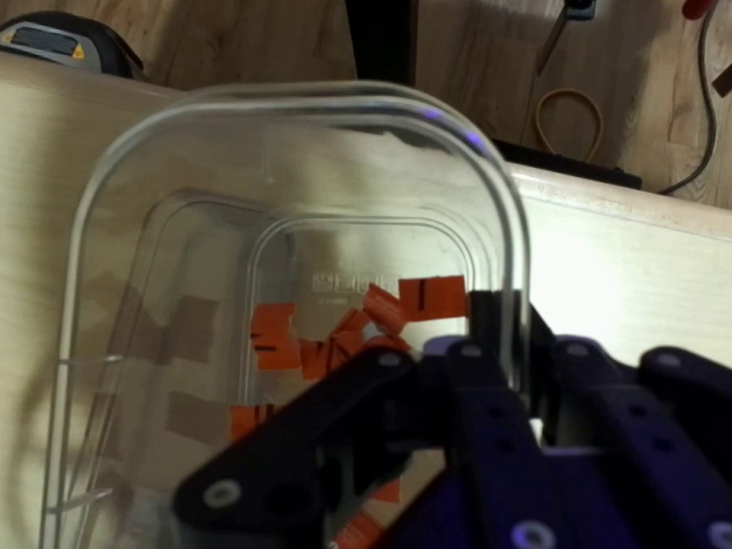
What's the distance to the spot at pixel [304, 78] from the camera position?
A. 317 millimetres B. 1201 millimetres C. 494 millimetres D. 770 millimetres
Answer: B
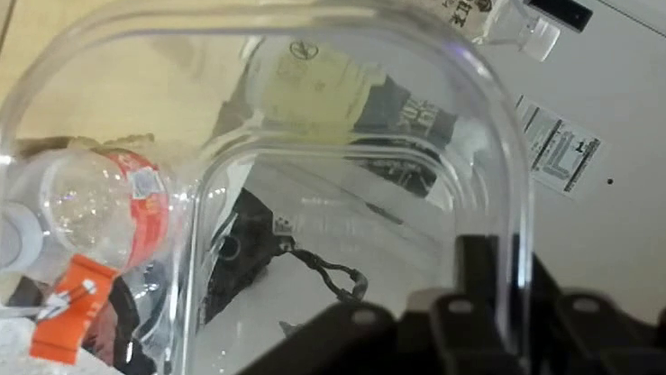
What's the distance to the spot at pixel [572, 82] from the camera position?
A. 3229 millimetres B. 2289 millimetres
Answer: B
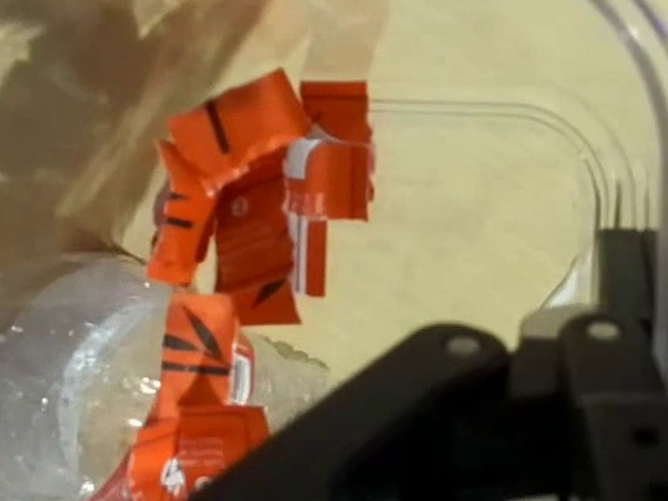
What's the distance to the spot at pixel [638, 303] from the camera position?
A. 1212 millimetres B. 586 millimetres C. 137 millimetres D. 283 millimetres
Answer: C
